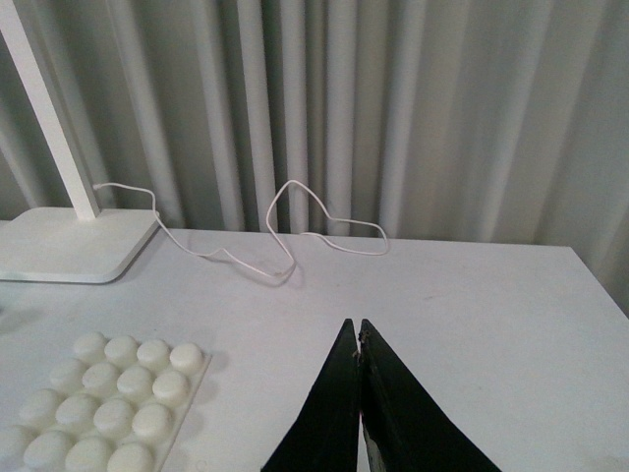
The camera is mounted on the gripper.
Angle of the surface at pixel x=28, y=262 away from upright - 88°
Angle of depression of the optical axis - 31°
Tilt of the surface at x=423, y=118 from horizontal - 90°
